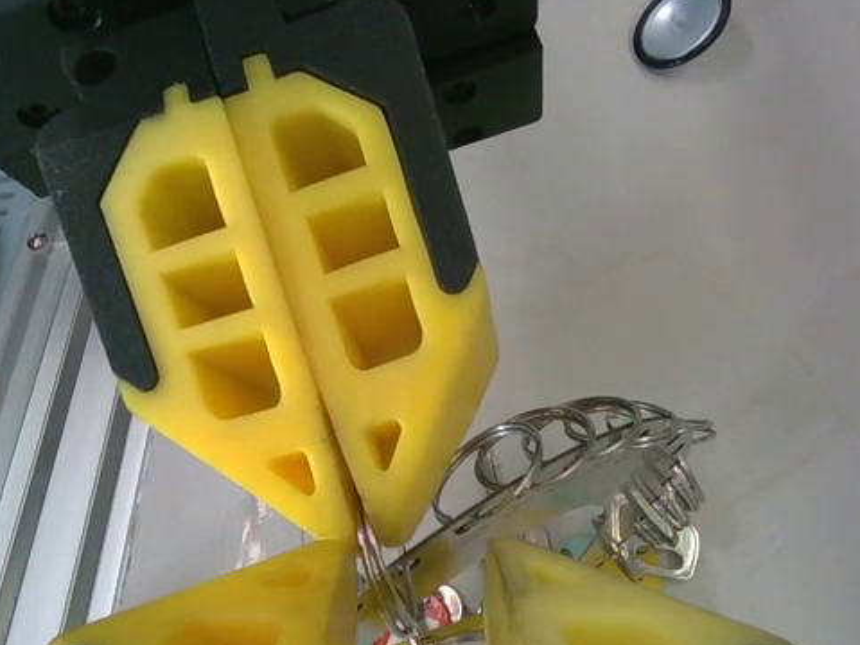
Please estimate how far the stethoscope lies ahead of the gripper tips along its pointing axis. (in cm) Roughly is fine. Tell me briefly. About 28 cm along the axis.
Determine if the stethoscope is positioned left of the end effector. (Y/N) N
What's the end-effector-frame vertical offset between the gripper's line and the stethoscope, in cm? Roughly is fine. Tell me briefly. 5 cm up in the wrist view.
